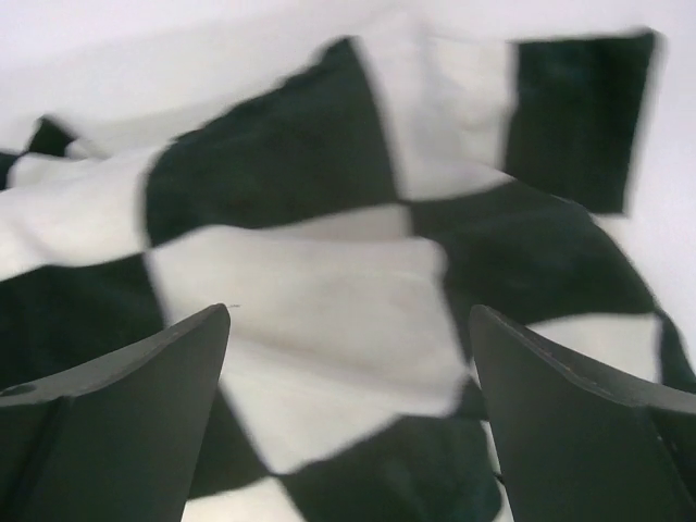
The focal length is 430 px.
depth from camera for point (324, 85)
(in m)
0.304 metres.

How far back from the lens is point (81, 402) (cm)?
6.9 centimetres.

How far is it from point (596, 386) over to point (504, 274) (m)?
0.221 metres.

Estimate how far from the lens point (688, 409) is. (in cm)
6.3 centimetres.

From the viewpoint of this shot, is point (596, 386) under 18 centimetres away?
Yes.

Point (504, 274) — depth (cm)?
28.9 centimetres.

